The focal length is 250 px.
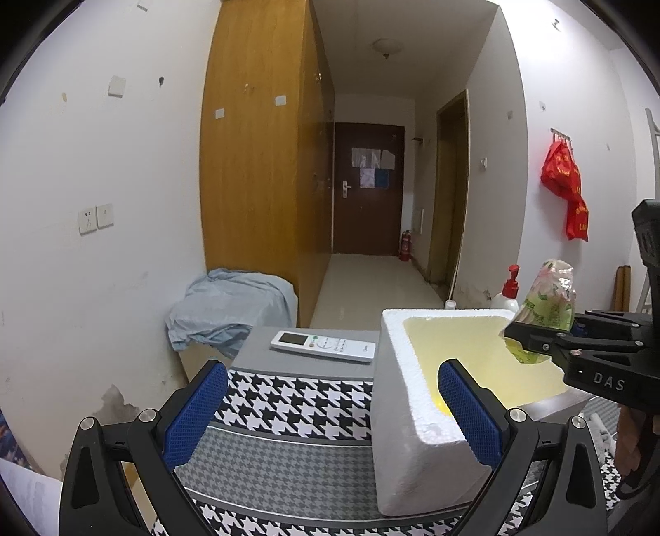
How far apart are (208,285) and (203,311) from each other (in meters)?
0.269

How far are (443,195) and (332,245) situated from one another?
1.916 meters

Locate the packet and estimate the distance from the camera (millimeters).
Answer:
[548,297], 127 millimeters

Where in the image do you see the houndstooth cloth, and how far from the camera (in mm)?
(297, 408), 331 mm

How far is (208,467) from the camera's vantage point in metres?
0.221

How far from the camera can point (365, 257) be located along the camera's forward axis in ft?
12.443

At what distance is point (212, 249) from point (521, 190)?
1.853 meters

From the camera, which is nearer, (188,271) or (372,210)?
(188,271)

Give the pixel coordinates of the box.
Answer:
(416,437)

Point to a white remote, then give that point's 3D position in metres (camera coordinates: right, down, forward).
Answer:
[324, 345], at (-0.014, 0.106, 0.450)

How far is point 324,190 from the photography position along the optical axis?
2649 mm

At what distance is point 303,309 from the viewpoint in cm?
165.1

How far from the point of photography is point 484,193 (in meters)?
1.505

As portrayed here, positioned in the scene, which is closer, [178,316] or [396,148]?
[178,316]

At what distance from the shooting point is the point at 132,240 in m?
0.783

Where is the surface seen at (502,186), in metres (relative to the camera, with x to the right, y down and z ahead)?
(1.089, -0.642, 1.260)

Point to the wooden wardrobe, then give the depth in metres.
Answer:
[255,165], 1.195 metres

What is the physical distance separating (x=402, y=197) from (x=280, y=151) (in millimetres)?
2815

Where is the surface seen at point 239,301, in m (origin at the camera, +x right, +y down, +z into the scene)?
(-0.442, 0.068, 1.165)

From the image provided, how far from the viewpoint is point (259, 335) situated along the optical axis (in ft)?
1.659

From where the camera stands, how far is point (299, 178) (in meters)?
1.284

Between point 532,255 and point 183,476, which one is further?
point 532,255
